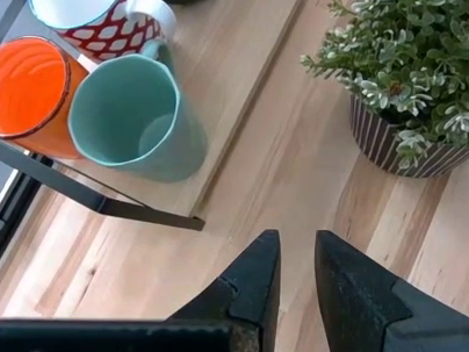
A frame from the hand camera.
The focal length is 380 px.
If a laser pointer's dot moved from the orange mug at column 28, row 78 to the teal mug at column 134, row 126 on a screen displaying this picture, would it travel right or left?
right
If this photo were flipped upside down, would the red-patterned white mug at column 93, row 5 appear above the teal mug at column 134, row 126?
no
Suppose you stand behind the camera facing the same way. Which shoulder, left or right, is the teal mug at column 134, row 126 closer to?
left
